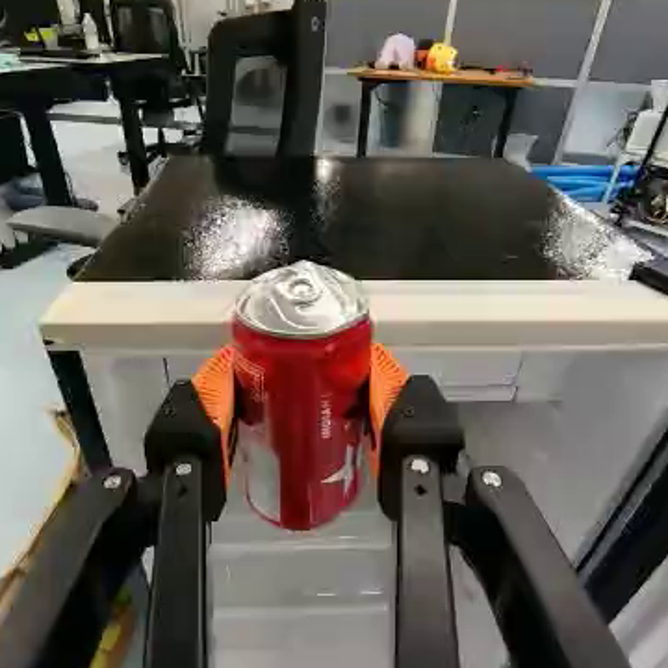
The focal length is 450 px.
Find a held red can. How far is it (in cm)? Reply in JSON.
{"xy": [303, 398], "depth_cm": 16.2}
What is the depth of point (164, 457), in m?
0.13
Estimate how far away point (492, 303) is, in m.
0.30
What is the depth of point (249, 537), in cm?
52.1
